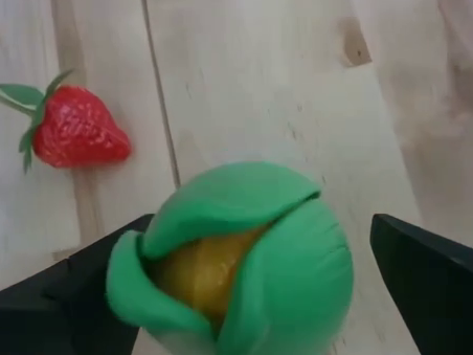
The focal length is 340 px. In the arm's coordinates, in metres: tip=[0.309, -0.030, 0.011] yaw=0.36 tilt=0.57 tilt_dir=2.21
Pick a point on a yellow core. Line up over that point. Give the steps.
Yellow core: at (234, 256)
Going straight down, the gripper lands at: (275, 229)
Error right in the picture ~ -0.004 m
Error up in the picture ~ -0.006 m
Picture right, in the arm's axes = (cos(yaw), sin(yaw)) = (cos(0.36), sin(0.36)) = (0.936, 0.352)
Picture up, in the arm's axes = (-sin(yaw), cos(yaw)) = (-0.352, 0.936)
Move = error right * picture right + error up * picture up = -0.004 * (0.936, 0.352) + (-0.006) * (-0.352, 0.936) = (-0.002, -0.007) m
New position = tip + move = (0.309, -0.030) + (-0.002, -0.007) = (0.307, -0.037) m
Distance to move = sqrt((-0.002)**2 + (-0.007)**2) = 0.007 m
Already lined up (within 0.02 m)? 0.007 < 0.02, so yes
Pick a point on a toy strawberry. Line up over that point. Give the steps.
Toy strawberry: at (77, 130)
Going straight down, the gripper lands at: (275, 229)
Error right in the picture ~ -0.068 m
Error up in the picture ~ 0.034 m
Picture right, in the arm's axes = (cos(yaw), sin(yaw)) = (cos(0.36), sin(0.36)) = (0.936, 0.352)
Picture up, in the arm's axes = (-sin(yaw), cos(yaw)) = (-0.352, 0.936)
Move = error right * picture right + error up * picture up = -0.068 * (0.936, 0.352) + 0.034 * (-0.352, 0.936) = (-0.076, 0.008) m
New position = tip + move = (0.309, -0.030) + (-0.076, 0.008) = (0.233, -0.022) m
Distance to move = sqrt((-0.076)**2 + 0.008**2) = 0.076 m
Already lined up (within 0.02 m)? 0.076 >= 0.02, so no
